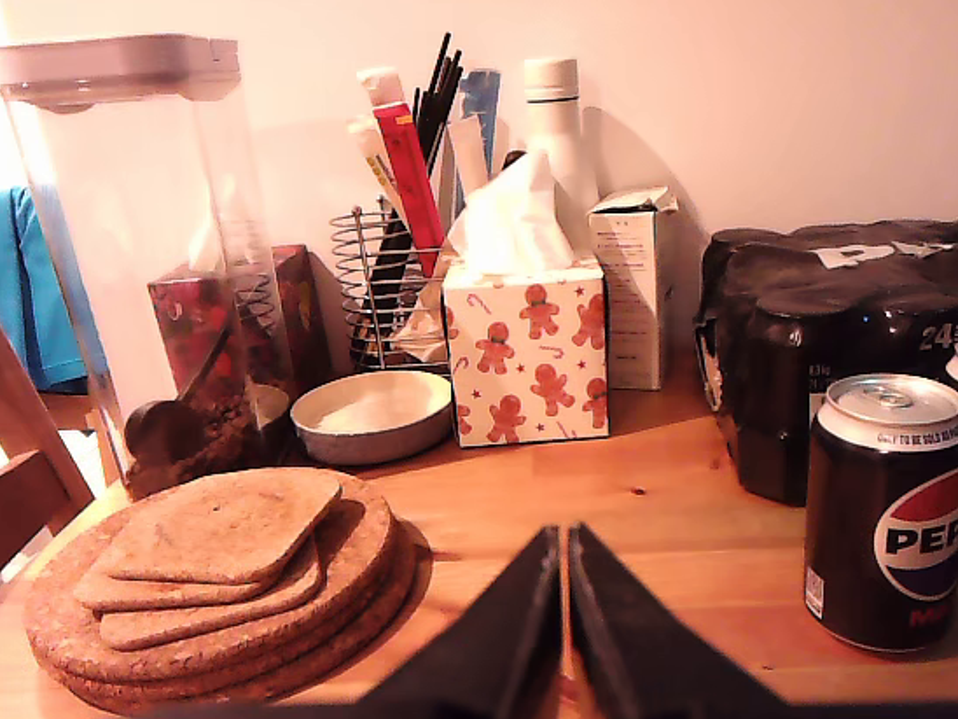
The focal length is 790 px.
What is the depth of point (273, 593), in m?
0.382
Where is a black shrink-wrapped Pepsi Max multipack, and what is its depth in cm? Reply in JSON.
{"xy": [810, 307], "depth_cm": 47.2}
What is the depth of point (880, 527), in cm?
35.0
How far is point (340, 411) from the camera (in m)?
0.670
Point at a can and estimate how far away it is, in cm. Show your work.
Position in the image: (892, 446)
Edges: (877, 649), (896, 375)
Apparent size = √((896 - 877)² + (649 - 375)²) = 275 px
Physical size ≈ 12.9 cm
Distance from the camera = focal length · physical size / apparent size = 790 · 12.9 / 275 = 37.1 cm
